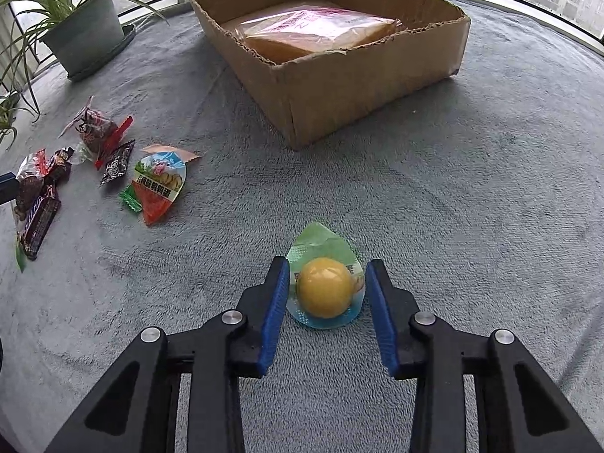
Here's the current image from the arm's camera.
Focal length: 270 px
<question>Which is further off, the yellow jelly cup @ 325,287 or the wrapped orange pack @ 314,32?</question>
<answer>The wrapped orange pack.</answer>
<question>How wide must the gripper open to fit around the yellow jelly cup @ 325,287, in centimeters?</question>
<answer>2.5 cm.</answer>
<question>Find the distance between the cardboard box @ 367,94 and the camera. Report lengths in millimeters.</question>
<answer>159 mm.</answer>
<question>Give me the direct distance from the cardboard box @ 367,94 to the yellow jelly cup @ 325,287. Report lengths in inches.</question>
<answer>4.5 in.</answer>
